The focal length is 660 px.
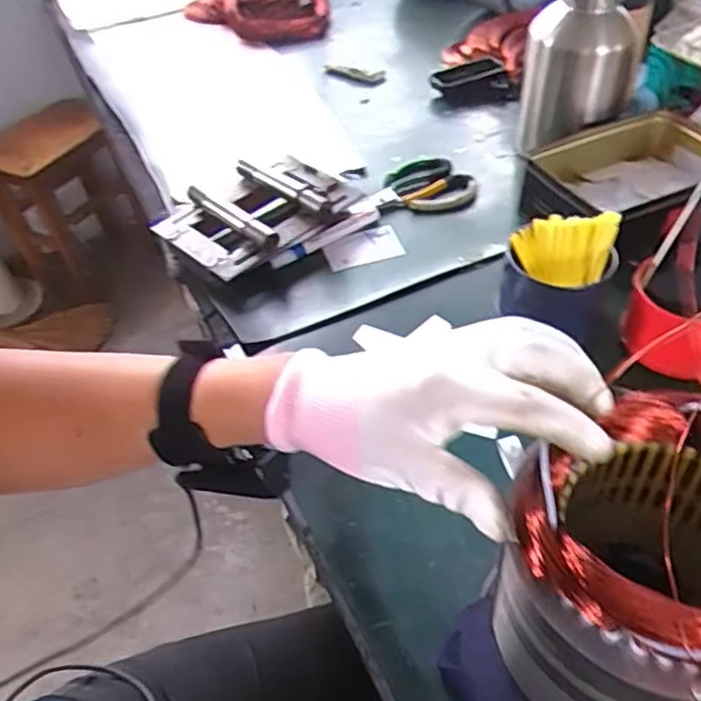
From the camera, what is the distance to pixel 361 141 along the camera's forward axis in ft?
3.717

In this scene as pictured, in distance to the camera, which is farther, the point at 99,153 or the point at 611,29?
the point at 99,153

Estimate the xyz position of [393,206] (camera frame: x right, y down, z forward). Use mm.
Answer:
(52, -172, 801)

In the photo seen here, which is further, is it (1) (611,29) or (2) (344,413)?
(1) (611,29)

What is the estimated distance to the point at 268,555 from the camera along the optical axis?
132.4 centimetres

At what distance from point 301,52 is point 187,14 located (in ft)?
0.967

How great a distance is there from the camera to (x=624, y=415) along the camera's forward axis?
345mm

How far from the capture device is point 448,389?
1.047ft

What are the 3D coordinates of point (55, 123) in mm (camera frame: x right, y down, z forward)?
(-693, -532, 1607)

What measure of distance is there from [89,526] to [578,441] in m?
1.381

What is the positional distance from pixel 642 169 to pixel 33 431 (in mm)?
718

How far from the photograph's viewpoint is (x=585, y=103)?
31.56 inches

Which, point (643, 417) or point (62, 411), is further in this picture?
point (62, 411)

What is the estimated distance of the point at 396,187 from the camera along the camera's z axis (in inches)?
32.30

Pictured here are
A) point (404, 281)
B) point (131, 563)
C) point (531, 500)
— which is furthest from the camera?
point (131, 563)

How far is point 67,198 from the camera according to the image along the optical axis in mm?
1941

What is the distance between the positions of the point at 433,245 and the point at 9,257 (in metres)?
1.644

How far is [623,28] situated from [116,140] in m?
0.698

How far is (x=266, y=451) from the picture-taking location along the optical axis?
1.393 feet

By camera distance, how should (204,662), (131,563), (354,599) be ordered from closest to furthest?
(354,599) < (204,662) < (131,563)

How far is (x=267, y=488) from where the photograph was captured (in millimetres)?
428

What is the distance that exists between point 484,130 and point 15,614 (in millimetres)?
1235

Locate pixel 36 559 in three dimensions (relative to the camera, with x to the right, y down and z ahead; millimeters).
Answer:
(-654, 436, 1407)
